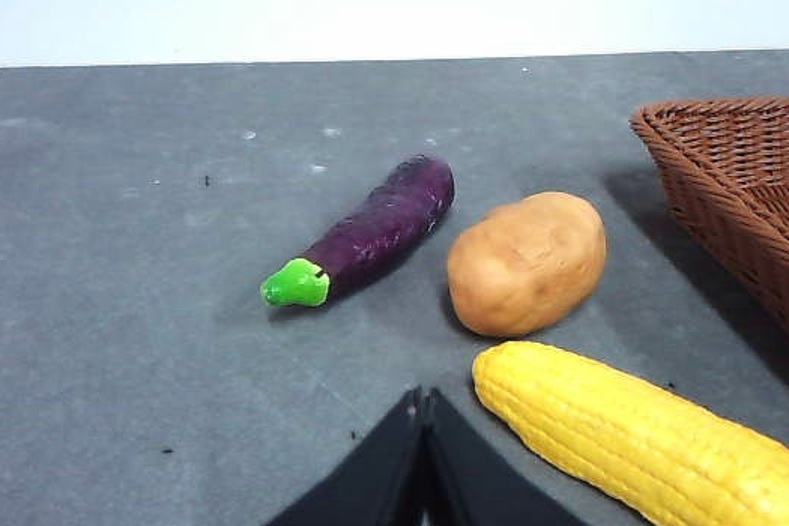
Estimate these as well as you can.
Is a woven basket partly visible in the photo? Yes, it is.
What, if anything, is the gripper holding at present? The gripper is not holding anything.
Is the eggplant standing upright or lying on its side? Lying on its side
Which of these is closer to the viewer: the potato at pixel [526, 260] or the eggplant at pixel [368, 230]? The potato, I think.
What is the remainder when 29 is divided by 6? The remainder is 5.
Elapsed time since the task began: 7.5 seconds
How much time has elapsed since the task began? 7.5 seconds
